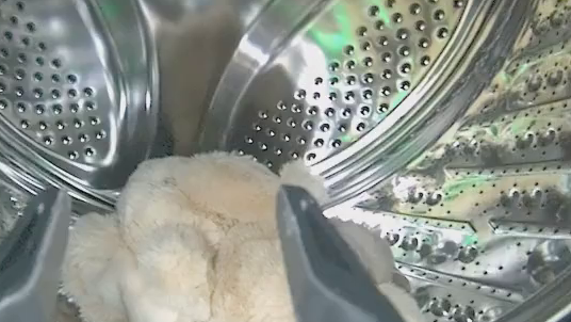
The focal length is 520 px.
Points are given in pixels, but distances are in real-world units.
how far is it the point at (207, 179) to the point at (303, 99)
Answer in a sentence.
distance from the point at (207, 179) to the point at (303, 99) is roughly 16.0 cm

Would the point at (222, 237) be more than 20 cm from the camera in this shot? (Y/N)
Y

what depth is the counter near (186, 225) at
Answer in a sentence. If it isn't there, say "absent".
absent

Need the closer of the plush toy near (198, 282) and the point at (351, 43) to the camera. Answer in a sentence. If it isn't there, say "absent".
Between the plush toy near (198, 282) and the point at (351, 43), the one more in the foreground is the plush toy near (198, 282).

